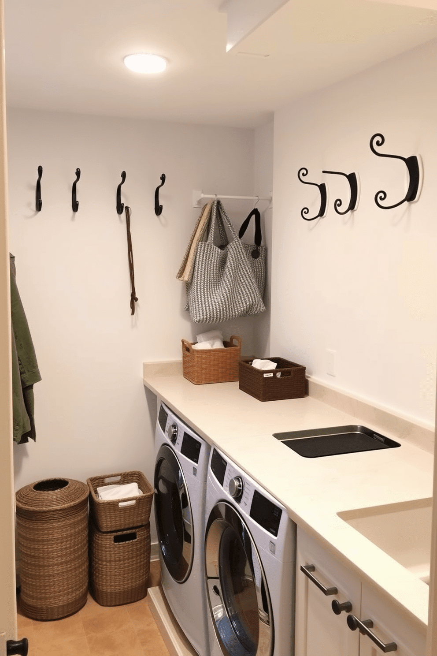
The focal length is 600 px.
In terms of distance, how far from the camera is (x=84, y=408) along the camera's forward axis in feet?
9.98

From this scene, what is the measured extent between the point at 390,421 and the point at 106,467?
1.62 meters

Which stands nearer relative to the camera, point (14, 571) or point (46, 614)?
point (14, 571)

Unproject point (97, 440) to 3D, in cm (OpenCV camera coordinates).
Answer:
(-63, 58, 309)

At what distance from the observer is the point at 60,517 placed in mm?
2656

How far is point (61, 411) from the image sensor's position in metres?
3.00

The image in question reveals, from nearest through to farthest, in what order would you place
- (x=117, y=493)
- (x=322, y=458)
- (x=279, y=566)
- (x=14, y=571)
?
(x=14, y=571)
(x=279, y=566)
(x=322, y=458)
(x=117, y=493)

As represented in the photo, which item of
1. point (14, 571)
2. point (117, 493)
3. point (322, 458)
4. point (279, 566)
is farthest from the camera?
point (117, 493)

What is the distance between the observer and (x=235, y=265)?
297 cm

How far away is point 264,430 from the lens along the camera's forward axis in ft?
7.06

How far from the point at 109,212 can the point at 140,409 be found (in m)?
1.03

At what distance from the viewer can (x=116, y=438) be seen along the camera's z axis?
3125mm

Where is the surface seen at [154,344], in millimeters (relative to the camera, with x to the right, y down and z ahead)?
(-336, 85, 3143)

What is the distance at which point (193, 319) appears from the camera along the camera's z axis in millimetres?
2994

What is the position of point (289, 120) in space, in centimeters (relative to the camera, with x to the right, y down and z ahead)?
(32, -95, 271)

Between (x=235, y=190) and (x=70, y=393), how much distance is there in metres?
1.38

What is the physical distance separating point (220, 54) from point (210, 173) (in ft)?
3.69

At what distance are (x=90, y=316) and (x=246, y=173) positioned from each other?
1.14 m

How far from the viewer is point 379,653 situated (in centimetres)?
123

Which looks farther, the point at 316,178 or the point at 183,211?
the point at 183,211

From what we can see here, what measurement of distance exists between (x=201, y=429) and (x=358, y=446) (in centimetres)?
56

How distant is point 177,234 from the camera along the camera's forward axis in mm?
3129

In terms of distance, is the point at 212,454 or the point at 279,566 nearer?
the point at 279,566
